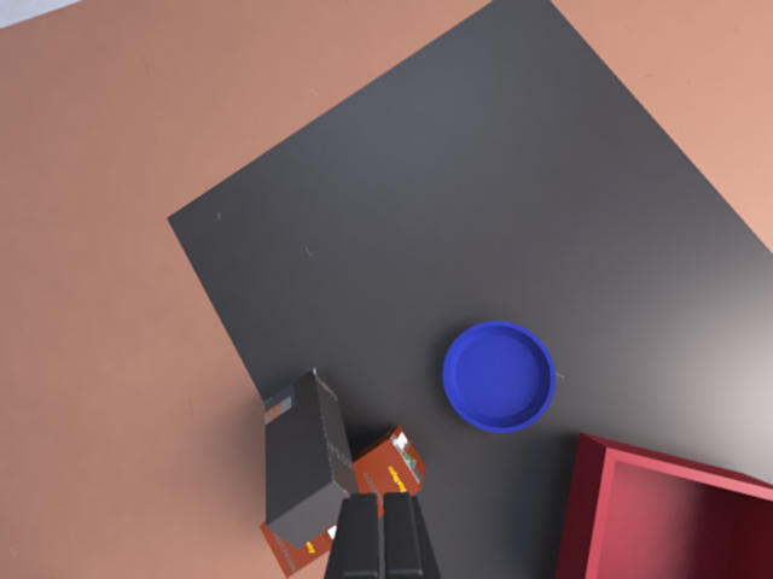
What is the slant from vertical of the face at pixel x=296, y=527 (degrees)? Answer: Roughly 49 deg
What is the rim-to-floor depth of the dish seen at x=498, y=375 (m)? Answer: Roughly 0.008 m
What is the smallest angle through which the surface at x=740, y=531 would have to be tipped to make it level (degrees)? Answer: Roughly 90 deg
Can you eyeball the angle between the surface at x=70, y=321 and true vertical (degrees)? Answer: Roughly 90 deg
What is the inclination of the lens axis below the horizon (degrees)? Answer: Roughly 78 deg
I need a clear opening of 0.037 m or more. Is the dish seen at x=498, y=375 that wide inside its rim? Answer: Yep
